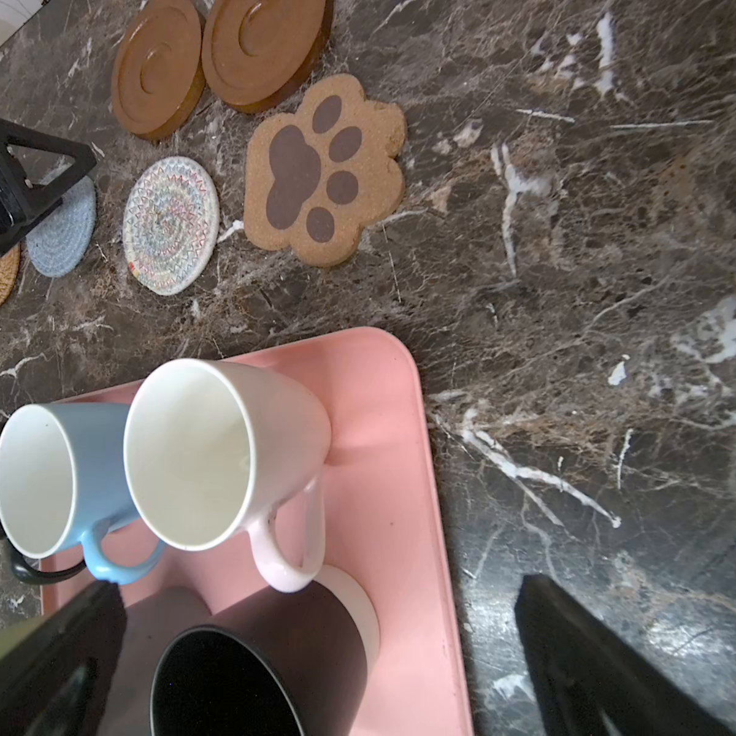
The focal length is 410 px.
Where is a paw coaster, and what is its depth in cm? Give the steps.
Pixel: (323, 170)
Edge pixels: (321, 266), (329, 77)
Apparent size = √((329 - 321)² + (266 - 77)²) = 189 px
Real size ≈ 11.9 cm
Depth = focal length × real size / apparent size = 410 × 11.9 / 189 = 25.8 cm
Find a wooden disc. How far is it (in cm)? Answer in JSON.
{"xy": [266, 39], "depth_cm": 30.2}
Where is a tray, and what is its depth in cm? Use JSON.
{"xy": [356, 366], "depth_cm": 26.0}
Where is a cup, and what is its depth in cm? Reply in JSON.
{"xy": [225, 425], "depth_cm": 24.7}
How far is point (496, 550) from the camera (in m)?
0.22
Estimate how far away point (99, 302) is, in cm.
38.8
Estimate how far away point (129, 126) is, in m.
0.36
